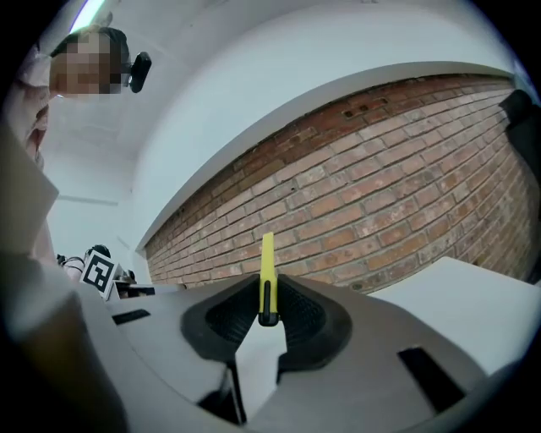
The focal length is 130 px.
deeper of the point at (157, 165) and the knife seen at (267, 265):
The point at (157, 165)
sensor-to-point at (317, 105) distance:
38 centimetres
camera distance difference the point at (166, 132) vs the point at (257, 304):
71 centimetres
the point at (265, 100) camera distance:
38 centimetres
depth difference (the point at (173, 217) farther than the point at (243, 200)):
29 centimetres
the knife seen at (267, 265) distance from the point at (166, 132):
138 centimetres
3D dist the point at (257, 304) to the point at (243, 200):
50 centimetres
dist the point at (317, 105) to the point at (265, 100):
19 centimetres
